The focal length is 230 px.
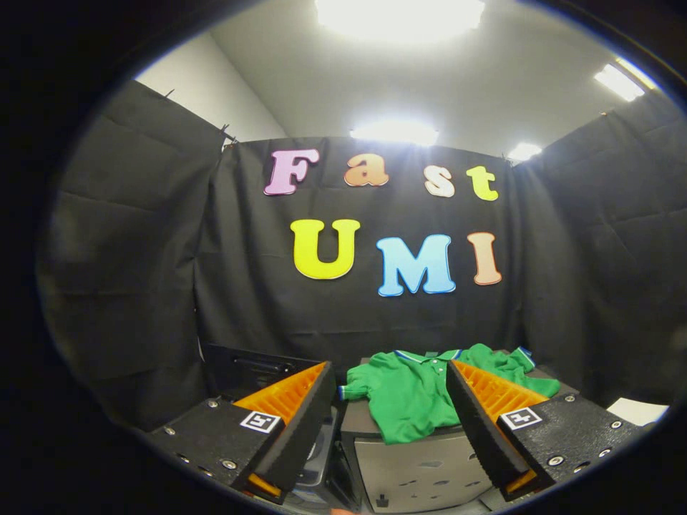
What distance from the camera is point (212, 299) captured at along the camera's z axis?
94.2cm

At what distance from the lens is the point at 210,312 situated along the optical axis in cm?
92.5

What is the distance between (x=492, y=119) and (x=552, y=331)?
2453 millimetres

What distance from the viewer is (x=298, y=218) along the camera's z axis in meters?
1.094

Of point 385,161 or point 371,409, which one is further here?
point 385,161

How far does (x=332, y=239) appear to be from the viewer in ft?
3.551

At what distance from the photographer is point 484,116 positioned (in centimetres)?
171.5

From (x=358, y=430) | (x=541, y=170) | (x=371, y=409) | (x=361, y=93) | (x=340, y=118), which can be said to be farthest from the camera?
(x=340, y=118)

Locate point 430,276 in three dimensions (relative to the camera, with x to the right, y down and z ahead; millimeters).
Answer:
(390, 98, 1004)

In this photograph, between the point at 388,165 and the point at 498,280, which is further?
the point at 388,165

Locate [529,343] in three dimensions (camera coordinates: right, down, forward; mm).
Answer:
(881, 487, 796)

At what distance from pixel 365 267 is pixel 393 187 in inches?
19.17

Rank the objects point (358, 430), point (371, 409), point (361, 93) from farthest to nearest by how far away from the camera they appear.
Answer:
point (361, 93), point (371, 409), point (358, 430)

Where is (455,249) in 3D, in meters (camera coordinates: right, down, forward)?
(0.526, -0.049, 1.020)

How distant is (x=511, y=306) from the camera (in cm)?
92.7

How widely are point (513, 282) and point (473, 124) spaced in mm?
2141

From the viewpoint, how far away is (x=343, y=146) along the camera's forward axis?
3.877 ft

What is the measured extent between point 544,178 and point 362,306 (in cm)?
123.6

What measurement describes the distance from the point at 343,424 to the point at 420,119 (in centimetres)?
277.2

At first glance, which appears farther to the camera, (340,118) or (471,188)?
(340,118)

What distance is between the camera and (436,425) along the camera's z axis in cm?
20.4

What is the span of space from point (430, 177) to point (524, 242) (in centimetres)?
65.5

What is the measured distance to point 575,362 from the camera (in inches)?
19.98
